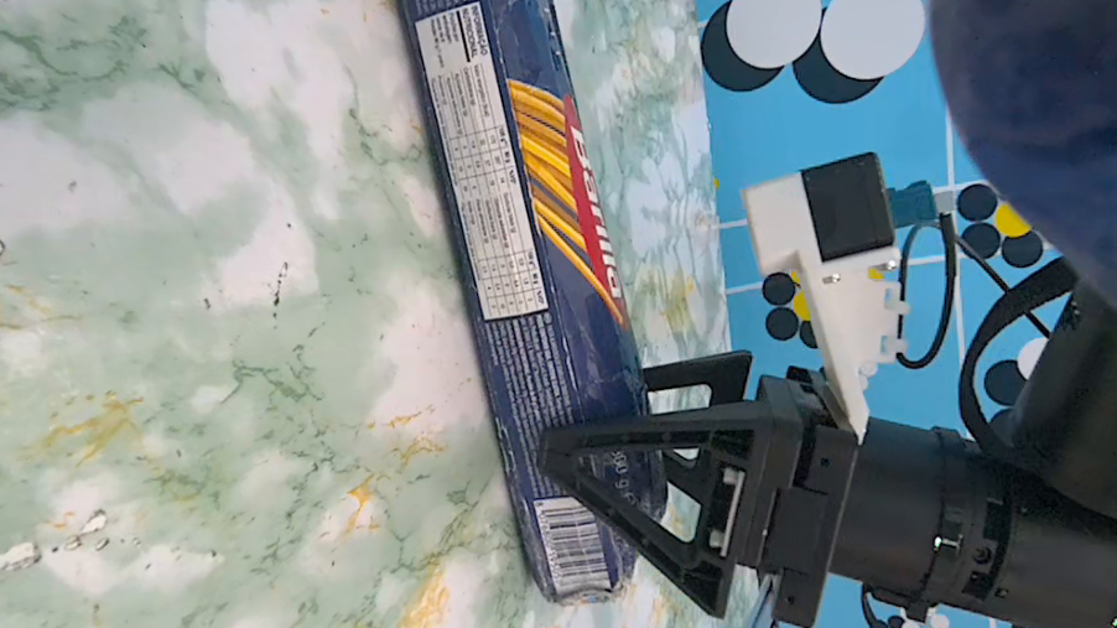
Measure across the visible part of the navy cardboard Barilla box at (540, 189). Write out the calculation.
Real size ≈ 5.3 cm
Edge pixels: (447, 211), (591, 178)
Apparent size = √((591 − 447)² + (211 − 178)²) = 148 px
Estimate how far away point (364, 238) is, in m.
0.254
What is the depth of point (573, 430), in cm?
30.5
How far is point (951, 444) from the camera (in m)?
0.293
